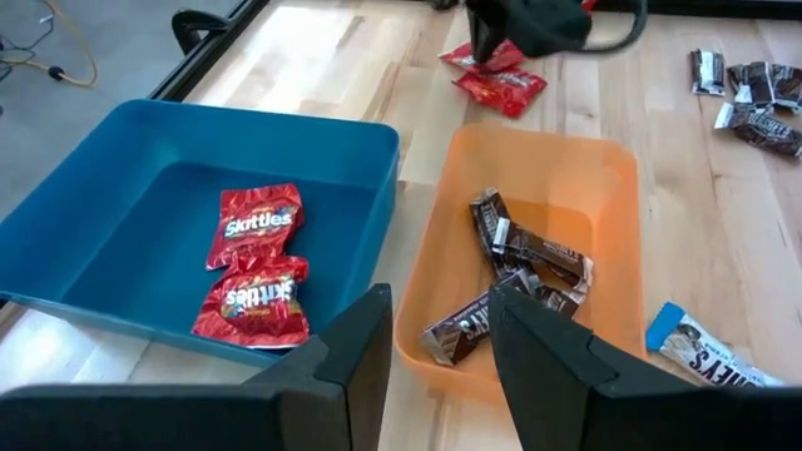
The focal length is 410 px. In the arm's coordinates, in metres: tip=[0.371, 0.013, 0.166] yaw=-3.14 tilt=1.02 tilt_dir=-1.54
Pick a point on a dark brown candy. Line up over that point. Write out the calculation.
Dark brown candy: at (516, 243)
Going straight down, the gripper lands at: (436, 437)
Gap right in the picture ≈ 0.063 m
Gap up in the picture ≈ 0.119 m
Picture right, in the arm's axes = (cos(yaw), sin(yaw)) = (cos(-3.14), sin(-3.14)) = (-1.000, -0.002)
Picture up, in the arm's axes = (-sin(yaw), cos(yaw)) = (0.002, -1.000)
Move = gap right × picture right + gap up × picture up = 0.063 × (-1.000, -0.002) + 0.119 × (0.002, -1.000) = (-0.063, -0.119) m
Goal = tip + move = (0.371, 0.013) + (-0.063, -0.119) = (0.308, -0.106) m
Length of the move = √((-0.063)² + (-0.119)²) = 0.135 m
Lined up already (within 0.02 m)? 0.135 ≥ 0.02, so no
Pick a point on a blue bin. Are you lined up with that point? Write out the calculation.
Blue bin: at (107, 233)
Going straight down, the gripper lands at: (436, 437)
Gap right in the picture ≈ -0.274 m
Gap up in the picture ≈ 0.157 m
Picture right, in the arm's axes = (cos(yaw), sin(yaw)) = (cos(-3.14), sin(-3.14)) = (-1.000, -0.002)
Picture up, in the arm's axes = (-sin(yaw), cos(yaw)) = (0.002, -1.000)
Move = gap right × picture right + gap up × picture up = -0.274 × (-1.000, -0.002) + 0.157 × (0.002, -1.000) = (0.274, -0.156) m
Goal = tip + move = (0.371, 0.013) + (0.274, -0.156) = (0.645, -0.143) m
Length of the move = √(0.274² + (-0.156)²) = 0.315 m
Lined up (within 0.02 m)? 0.315 ≥ 0.02, so no
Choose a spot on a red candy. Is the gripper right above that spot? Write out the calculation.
Red candy: at (260, 211)
Going straight down, the gripper lands at: (436, 437)
Gap right in the picture ≈ -0.138 m
Gap up in the picture ≈ 0.166 m
Picture right, in the arm's axes = (cos(yaw), sin(yaw)) = (cos(-3.14), sin(-3.14)) = (-1.000, -0.002)
Picture up, in the arm's axes = (-sin(yaw), cos(yaw)) = (0.002, -1.000)
Move = gap right × picture right + gap up × picture up = -0.138 × (-1.000, -0.002) + 0.166 × (0.002, -1.000) = (0.138, -0.166) m
Goal = tip + move = (0.371, 0.013) + (0.138, -0.166) = (0.509, -0.153) m
Length of the move = √(0.138² + (-0.166)²) = 0.216 m
Lined up (within 0.02 m)? 0.216 ≥ 0.02, so no
